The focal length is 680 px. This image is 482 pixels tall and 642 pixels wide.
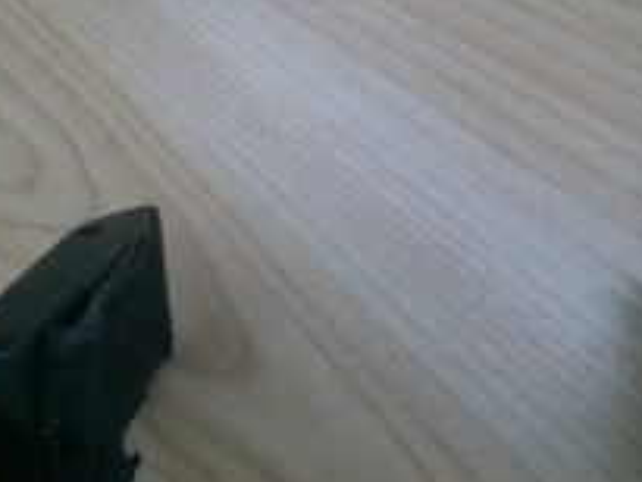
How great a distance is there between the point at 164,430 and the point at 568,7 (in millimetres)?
105

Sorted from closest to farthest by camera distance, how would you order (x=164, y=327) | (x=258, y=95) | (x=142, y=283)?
(x=142, y=283) < (x=164, y=327) < (x=258, y=95)

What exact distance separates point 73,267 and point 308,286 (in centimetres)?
4.2

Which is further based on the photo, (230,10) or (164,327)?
(230,10)

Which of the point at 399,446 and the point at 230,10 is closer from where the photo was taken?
the point at 399,446

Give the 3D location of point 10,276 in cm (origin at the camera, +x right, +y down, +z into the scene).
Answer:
(-4.8, 0.5, 11.1)

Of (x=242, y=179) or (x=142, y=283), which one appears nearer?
(x=142, y=283)

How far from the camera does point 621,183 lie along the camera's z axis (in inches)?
4.38

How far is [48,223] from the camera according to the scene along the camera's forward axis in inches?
4.52

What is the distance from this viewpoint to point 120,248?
0.254ft

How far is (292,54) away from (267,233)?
0.037 m

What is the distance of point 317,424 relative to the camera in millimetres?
98

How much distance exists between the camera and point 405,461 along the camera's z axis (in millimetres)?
95

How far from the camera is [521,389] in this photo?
0.098 metres

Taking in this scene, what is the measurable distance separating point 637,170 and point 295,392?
0.222ft

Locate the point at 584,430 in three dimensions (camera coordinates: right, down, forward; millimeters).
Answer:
(37, 27, 95)

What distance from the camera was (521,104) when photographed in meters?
0.119

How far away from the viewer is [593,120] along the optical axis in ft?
0.383

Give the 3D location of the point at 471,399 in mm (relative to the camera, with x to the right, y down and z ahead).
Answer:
(22, 23, 98)

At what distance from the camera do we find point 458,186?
0.113 m

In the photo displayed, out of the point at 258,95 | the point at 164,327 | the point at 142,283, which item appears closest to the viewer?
the point at 142,283

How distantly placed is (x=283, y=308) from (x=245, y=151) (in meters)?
0.030

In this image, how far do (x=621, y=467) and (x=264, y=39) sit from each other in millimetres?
95
